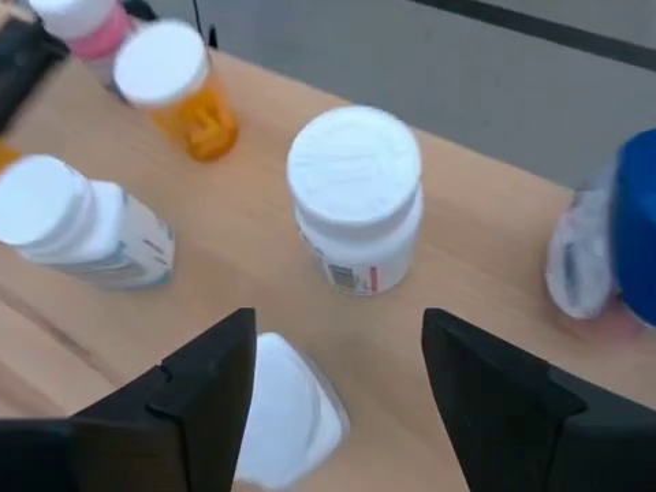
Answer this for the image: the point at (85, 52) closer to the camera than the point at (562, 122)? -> yes
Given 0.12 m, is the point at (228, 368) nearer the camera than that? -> yes
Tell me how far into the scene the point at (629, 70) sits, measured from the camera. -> 1.283 m
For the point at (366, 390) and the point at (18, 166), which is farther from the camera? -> the point at (366, 390)
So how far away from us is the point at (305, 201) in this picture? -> 0.142 m
